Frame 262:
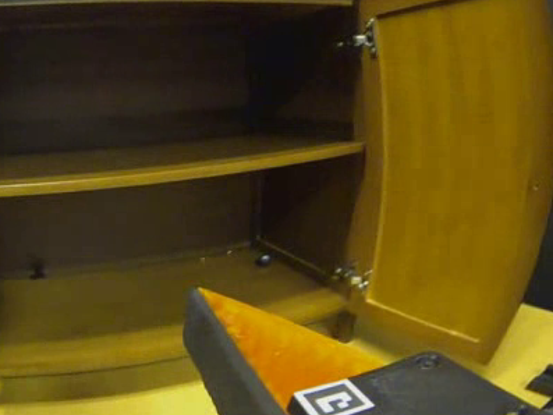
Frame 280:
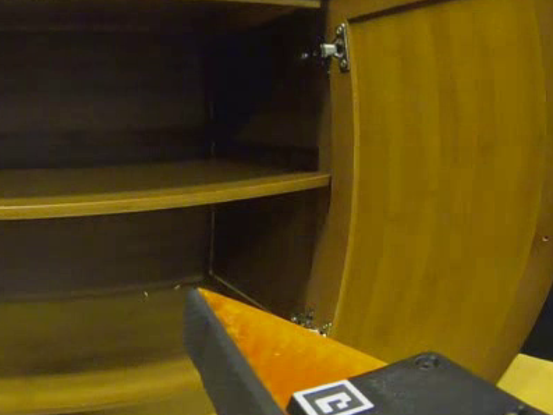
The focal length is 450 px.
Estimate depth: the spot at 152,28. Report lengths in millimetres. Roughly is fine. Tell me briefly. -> 553 mm.
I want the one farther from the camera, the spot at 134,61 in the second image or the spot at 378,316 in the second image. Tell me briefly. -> The spot at 134,61 in the second image.
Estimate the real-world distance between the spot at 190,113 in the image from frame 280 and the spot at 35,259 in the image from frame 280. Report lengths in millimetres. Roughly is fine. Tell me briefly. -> The distance is about 396 mm.
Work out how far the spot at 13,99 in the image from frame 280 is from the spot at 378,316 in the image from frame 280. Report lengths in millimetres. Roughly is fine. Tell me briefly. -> About 620 mm, straight-line.
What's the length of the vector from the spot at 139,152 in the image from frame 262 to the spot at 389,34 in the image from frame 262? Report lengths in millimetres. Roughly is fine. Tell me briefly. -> Roughly 381 mm.
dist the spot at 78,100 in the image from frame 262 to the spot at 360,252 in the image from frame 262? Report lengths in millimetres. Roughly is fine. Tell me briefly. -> Roughly 556 mm.
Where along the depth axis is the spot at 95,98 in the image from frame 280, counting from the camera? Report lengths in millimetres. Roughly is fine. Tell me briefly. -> That's 646 mm.
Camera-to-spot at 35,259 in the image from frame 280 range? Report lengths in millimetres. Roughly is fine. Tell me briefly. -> About 686 mm.
